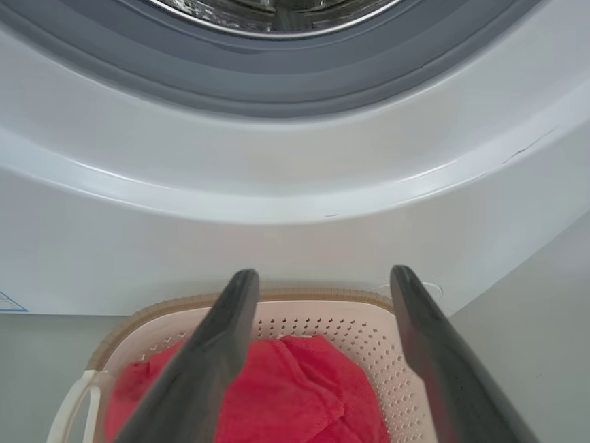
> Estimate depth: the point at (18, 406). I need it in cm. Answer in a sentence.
From where the picture was taken, the point at (18, 406) is about 34.3 cm away.
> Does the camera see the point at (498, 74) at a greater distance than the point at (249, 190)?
No
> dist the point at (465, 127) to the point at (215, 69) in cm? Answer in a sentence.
In the real scene, the point at (465, 127) and the point at (215, 69) are separated by 15.5 cm, point to point.
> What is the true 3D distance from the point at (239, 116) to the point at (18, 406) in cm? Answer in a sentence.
The real-world distance between the point at (239, 116) and the point at (18, 406) is approximately 37.4 cm.
